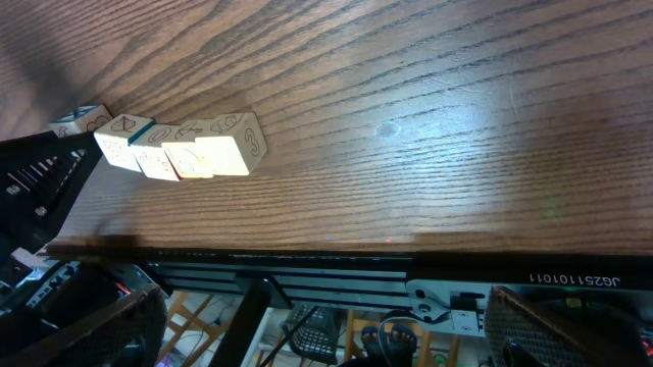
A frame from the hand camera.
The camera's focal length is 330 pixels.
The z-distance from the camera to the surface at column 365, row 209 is 243 millimetres.
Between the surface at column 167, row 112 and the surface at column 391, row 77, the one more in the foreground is the surface at column 391, row 77.
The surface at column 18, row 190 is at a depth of 214 millimetres.
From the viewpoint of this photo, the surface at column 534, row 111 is 162 millimetres away.
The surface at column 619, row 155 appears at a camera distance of 163 millimetres.
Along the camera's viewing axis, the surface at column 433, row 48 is 158 millimetres out.
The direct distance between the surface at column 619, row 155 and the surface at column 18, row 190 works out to 350 millimetres.
